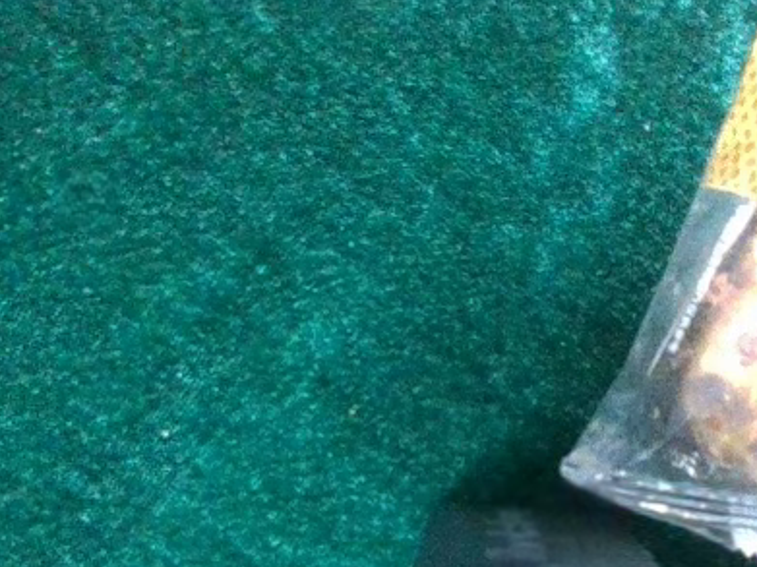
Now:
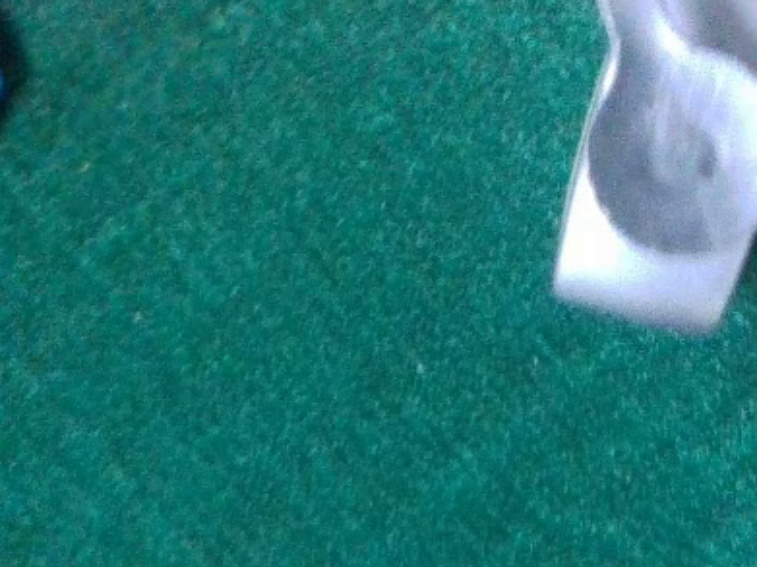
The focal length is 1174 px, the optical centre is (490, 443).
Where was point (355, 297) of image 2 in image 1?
out of view
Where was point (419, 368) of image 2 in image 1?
out of view
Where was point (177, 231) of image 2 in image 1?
out of view
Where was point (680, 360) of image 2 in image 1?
out of view
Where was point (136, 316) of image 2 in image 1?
out of view
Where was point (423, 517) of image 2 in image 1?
out of view
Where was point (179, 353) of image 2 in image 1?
out of view
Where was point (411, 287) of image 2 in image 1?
out of view
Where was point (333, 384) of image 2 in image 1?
out of view
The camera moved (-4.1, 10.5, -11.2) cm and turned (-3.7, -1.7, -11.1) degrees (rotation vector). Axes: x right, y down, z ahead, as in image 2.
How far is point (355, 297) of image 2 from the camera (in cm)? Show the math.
Match in image 1: out of view, so can't triangulate
Depth by eye ≈ 33.1 cm
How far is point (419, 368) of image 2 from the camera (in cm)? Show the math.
Match in image 1: out of view, so can't triangulate
Depth by eye ≈ 33.5 cm
